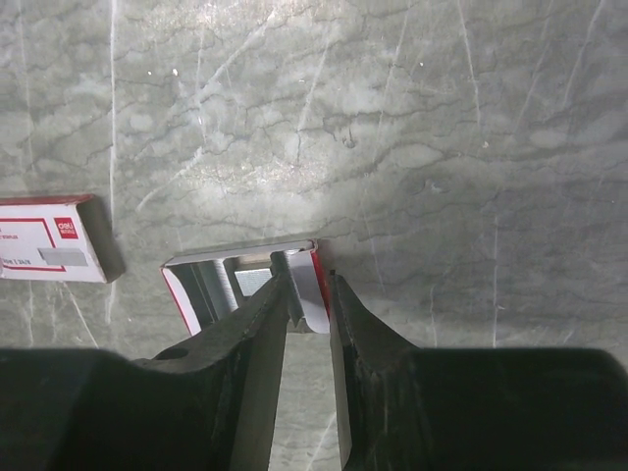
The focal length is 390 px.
How far away does the spot at 226,235 sit from the point where this was shot? Answer in metres. 0.160 meters
If you measured from the camera, how much farther would the spot at 328,297 be than the spot at 181,355? Answer in metres. 0.082 meters
Find the depth of the spot at 468,230. Answer in metres. 0.134 meters
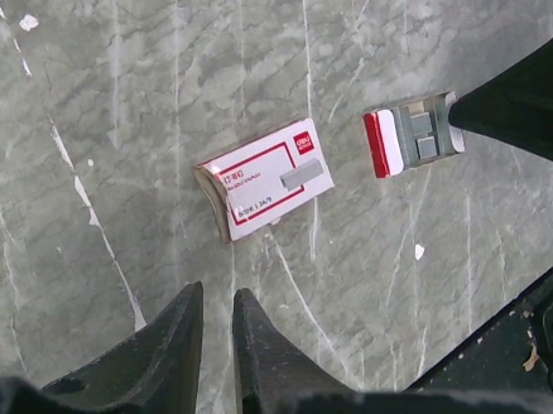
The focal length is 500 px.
How far away does the spot at 525,309 sit from the point where this was shot? Answer in metres. 0.367 meters
If you measured from the camera, how much farther would the spot at 544,287 be than the spot at 162,92? Answer in metres. 0.154 meters
Find the depth of the spot at 383,216. Answer in metres. 0.298 meters
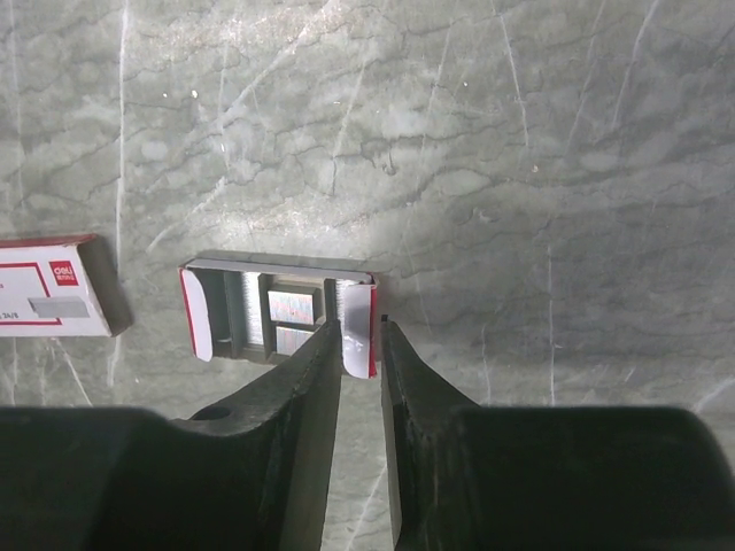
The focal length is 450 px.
How far away does the spot at 678,35 sit from the point where this was shot? Answer in metres. 0.114 meters
If you measured from the camera, how much farther would the spot at 430,231 be than the spot at 569,503? Answer in metres. 0.117 meters
Find the depth of the spot at 147,288. Answer in metres. 0.178 meters
